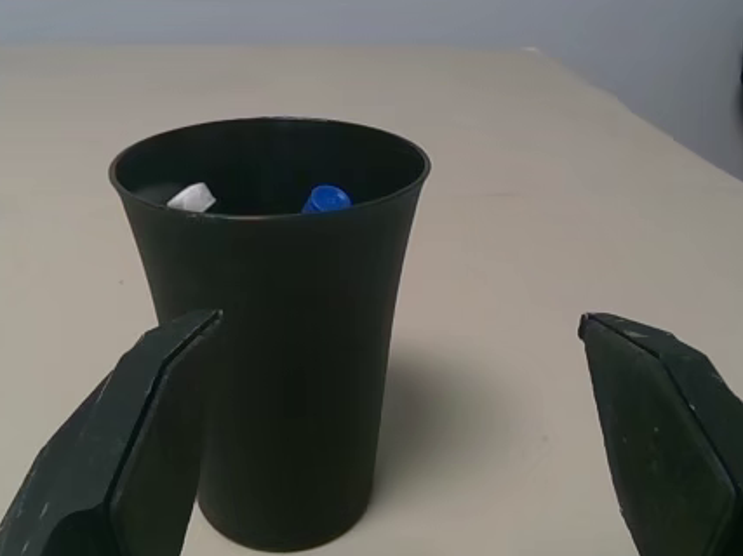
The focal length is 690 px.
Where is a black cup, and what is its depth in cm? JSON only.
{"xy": [301, 284], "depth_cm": 16.0}
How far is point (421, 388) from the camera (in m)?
0.284
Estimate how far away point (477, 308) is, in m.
0.342
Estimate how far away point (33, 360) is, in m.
0.296
